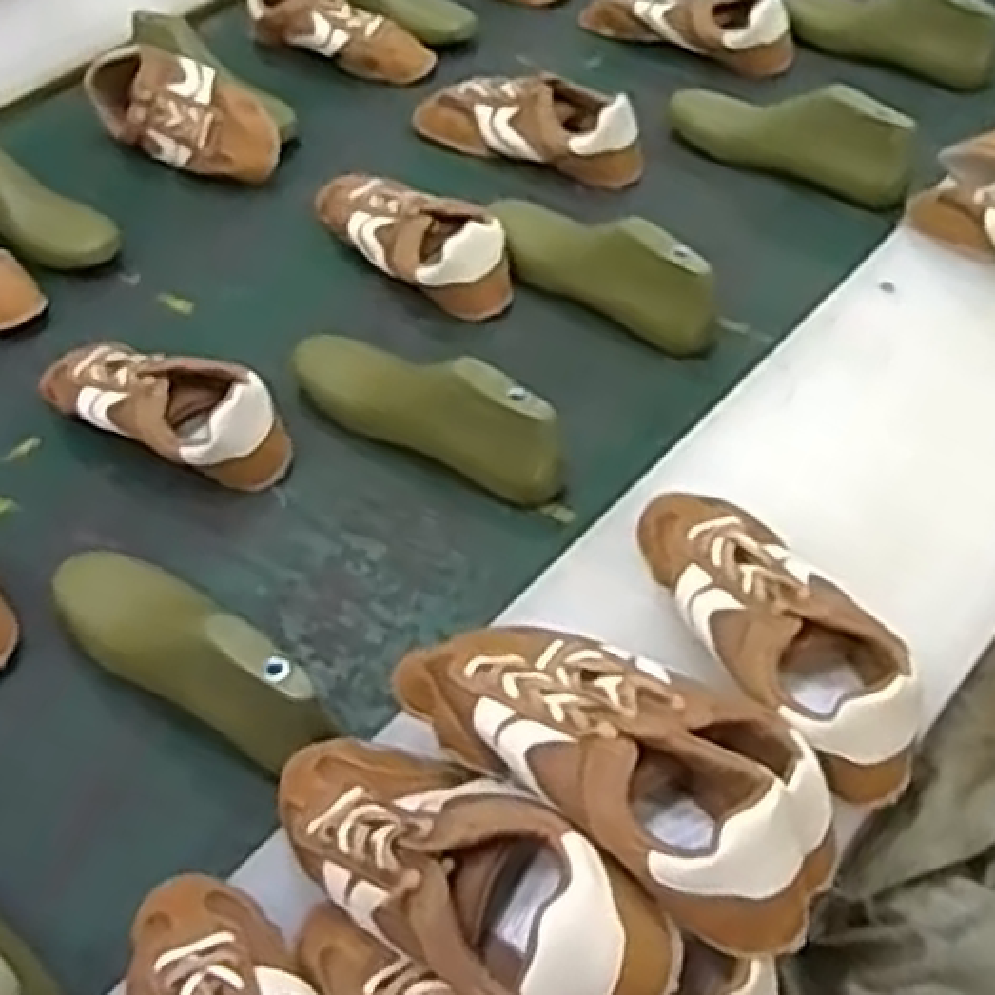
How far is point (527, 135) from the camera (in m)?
1.212
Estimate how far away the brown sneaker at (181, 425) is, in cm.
98.9
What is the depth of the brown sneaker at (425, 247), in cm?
113.3
